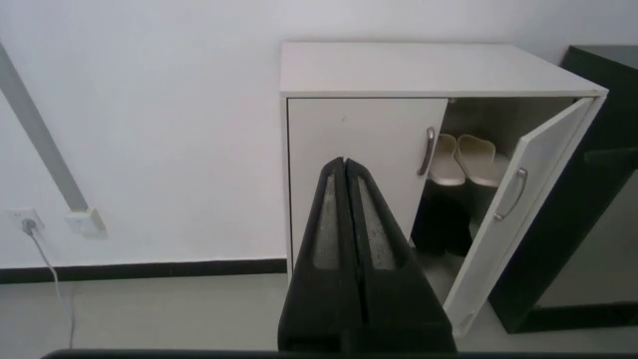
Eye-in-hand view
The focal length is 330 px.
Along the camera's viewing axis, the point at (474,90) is 19.8 in out.
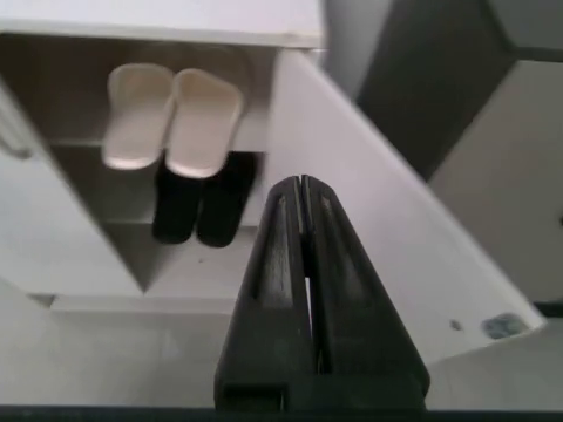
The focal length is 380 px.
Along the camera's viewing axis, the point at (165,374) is 38.7 in out.
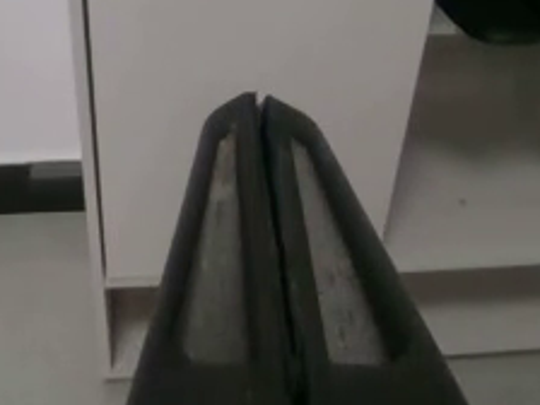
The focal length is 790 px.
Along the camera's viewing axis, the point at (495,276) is 37.2 in out.
